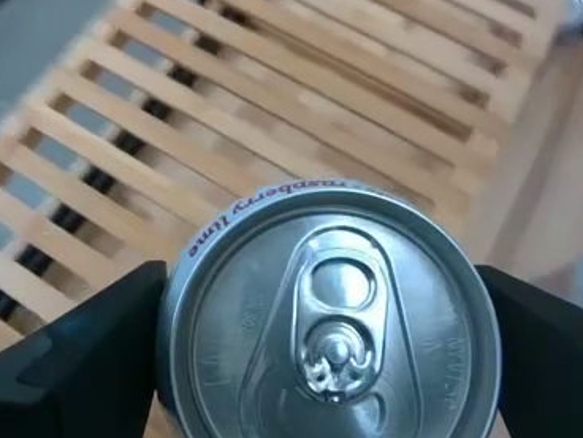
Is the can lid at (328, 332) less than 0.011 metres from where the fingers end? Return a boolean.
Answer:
False
